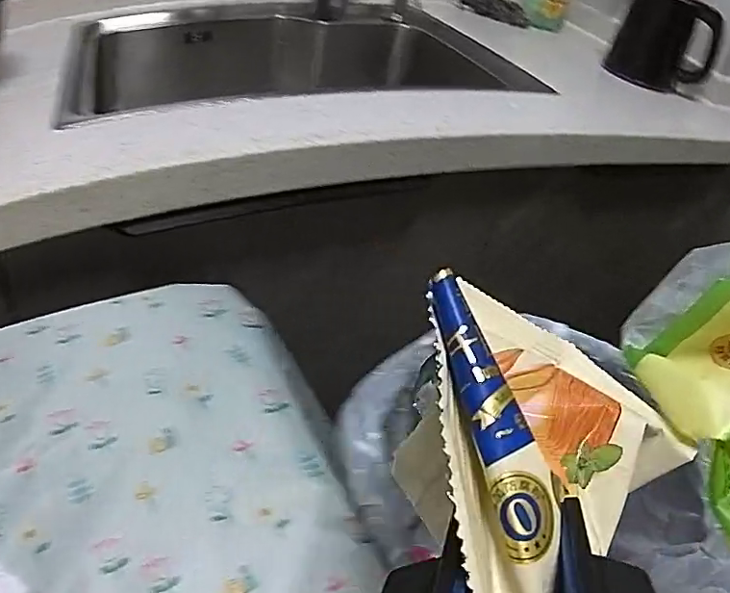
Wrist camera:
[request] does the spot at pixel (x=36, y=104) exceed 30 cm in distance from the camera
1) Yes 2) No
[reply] 1)
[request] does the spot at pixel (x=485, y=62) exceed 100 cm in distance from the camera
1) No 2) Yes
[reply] 1)
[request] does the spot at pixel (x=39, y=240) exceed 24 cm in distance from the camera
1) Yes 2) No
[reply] 1)
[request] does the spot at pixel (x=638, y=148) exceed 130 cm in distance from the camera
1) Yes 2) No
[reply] 2)
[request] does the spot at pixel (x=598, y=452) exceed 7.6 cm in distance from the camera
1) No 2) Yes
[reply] 2)
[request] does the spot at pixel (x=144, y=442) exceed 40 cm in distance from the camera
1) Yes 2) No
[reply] 2)
